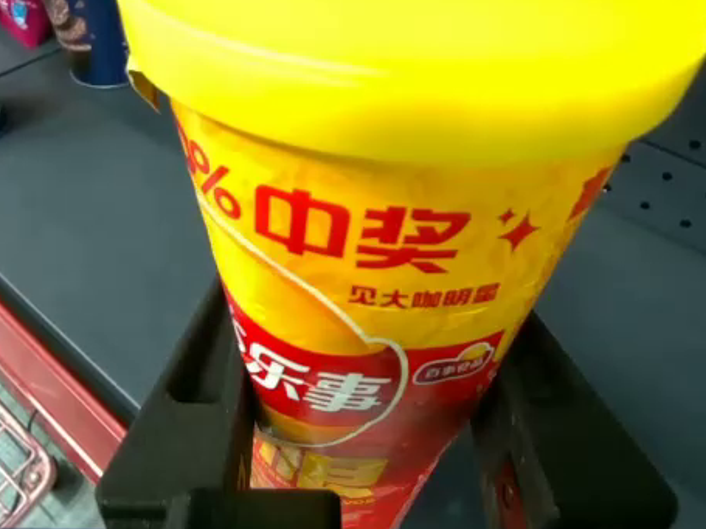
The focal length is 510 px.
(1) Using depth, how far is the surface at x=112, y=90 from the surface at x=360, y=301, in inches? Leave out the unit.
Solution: 16.1
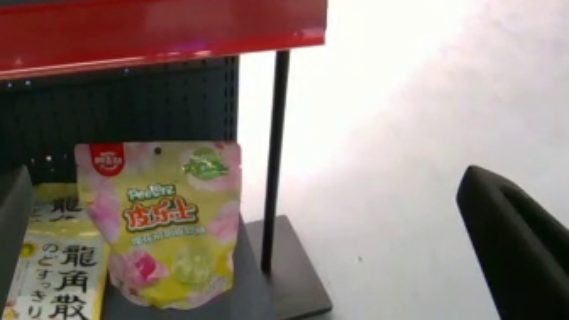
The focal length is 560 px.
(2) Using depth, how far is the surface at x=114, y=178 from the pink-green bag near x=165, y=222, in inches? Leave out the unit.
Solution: 2.8
